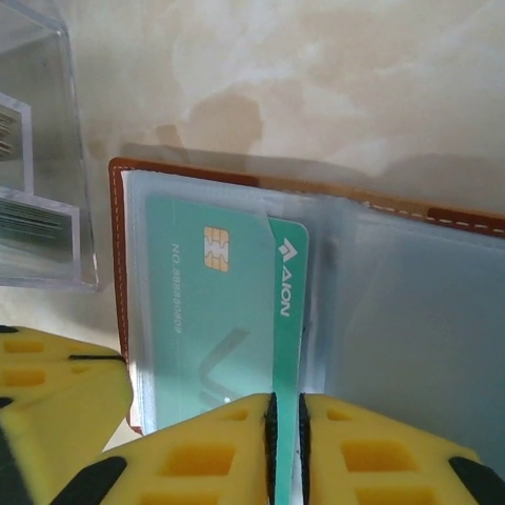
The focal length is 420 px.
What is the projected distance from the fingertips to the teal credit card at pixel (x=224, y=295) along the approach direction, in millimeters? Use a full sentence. Measured along the approach axis, the fingertips are short of the teal credit card at pixel (x=224, y=295) by 23 mm.
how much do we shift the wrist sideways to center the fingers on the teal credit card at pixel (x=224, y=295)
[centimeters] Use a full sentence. The arm's lateral step to align the jaws with the teal credit card at pixel (x=224, y=295) is 1.6 cm to the left.
